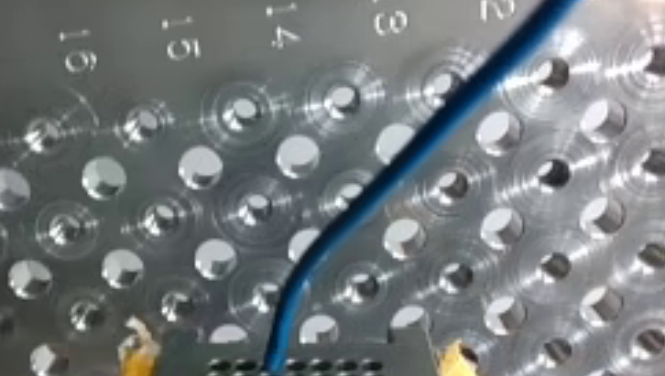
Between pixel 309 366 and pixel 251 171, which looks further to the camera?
pixel 251 171

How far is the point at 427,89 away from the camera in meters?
0.17

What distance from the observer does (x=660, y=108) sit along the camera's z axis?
16.8cm

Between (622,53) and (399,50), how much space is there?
0.139ft

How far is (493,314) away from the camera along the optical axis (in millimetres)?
179

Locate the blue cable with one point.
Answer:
(399, 174)

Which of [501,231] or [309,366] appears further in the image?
[501,231]

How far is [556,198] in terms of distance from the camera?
0.17 m

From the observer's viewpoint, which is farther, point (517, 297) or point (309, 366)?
point (517, 297)

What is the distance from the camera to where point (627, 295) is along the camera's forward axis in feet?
0.59

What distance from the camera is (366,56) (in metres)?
0.16

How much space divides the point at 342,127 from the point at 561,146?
0.144 feet

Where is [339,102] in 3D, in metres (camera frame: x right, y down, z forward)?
(0.001, -0.017, 0.165)

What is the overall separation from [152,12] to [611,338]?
0.12 metres

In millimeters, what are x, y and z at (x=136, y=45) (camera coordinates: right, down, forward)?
(-38, -27, 160)

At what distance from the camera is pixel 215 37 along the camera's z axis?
0.16 metres

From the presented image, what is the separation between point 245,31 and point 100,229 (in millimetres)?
51

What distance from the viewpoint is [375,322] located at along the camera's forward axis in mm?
178
